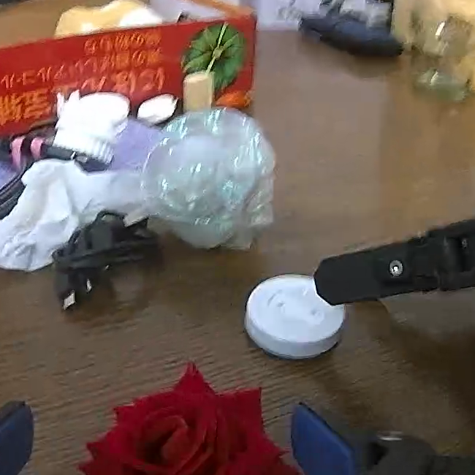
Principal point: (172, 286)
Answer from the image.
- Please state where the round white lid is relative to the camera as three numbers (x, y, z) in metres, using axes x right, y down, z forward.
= 0.051, 0.016, 0.213
